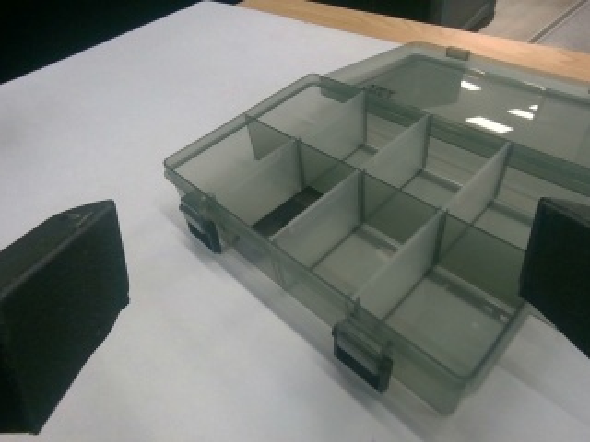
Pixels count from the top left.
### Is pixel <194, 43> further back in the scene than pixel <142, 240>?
Yes

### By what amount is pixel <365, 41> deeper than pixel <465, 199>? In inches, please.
8.6 inches

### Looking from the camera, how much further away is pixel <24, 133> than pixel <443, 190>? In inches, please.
4.8 inches

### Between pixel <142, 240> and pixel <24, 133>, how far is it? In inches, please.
8.5 inches

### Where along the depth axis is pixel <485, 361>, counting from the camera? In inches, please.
5.2 inches

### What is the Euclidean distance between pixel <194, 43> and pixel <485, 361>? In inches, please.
18.4 inches

